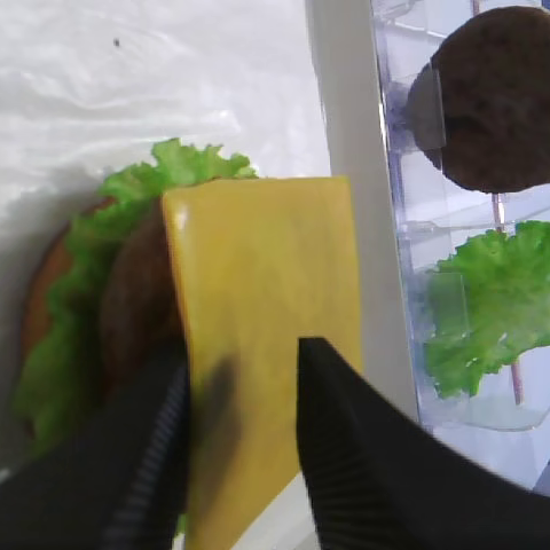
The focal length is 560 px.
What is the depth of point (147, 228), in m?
0.13
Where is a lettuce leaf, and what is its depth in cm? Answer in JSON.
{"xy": [534, 283], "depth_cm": 29.0}
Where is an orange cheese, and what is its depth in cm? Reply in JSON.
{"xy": [265, 260], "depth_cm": 13.1}
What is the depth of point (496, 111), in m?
0.27
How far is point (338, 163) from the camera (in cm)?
25.3
